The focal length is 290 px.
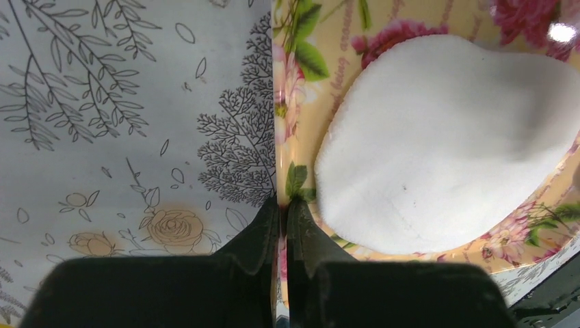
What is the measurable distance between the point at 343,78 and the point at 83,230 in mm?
135

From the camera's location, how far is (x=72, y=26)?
0.089 m

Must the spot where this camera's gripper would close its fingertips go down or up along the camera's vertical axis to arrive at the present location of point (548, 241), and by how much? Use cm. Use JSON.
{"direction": "down", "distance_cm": 3.4}

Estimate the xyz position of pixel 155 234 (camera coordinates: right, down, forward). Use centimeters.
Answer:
(-6.8, 3.4, 14.7)

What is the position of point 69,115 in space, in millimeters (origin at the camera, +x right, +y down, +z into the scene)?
(-79, -18, 104)

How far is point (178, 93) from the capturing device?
108mm

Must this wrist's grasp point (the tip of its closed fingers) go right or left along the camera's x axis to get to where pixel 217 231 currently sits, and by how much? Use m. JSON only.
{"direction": "left", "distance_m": 0.037}

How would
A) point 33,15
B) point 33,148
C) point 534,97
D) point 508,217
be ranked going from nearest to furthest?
1. point 33,15
2. point 33,148
3. point 534,97
4. point 508,217

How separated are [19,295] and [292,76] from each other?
180mm

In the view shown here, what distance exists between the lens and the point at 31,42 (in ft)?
0.291

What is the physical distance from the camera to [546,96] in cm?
13.2

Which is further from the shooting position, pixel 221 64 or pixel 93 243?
pixel 93 243

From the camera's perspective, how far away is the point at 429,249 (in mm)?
184

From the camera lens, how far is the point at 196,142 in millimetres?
121

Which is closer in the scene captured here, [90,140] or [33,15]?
[33,15]

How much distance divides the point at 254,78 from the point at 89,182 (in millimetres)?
81

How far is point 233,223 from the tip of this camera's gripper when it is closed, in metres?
0.030

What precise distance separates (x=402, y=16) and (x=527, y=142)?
3.85 inches

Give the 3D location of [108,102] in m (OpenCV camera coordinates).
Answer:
(-0.066, -0.023, 0.104)

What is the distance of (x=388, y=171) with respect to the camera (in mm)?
138

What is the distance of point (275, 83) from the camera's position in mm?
104

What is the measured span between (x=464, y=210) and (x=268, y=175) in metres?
0.115

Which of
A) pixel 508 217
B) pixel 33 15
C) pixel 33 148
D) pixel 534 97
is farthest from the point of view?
pixel 508 217

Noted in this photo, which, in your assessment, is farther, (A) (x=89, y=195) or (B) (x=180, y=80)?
(A) (x=89, y=195)

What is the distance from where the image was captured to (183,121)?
115mm

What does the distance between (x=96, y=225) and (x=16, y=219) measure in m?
0.030

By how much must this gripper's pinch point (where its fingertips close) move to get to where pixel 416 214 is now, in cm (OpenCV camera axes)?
(6.9, 0.7, 0.8)
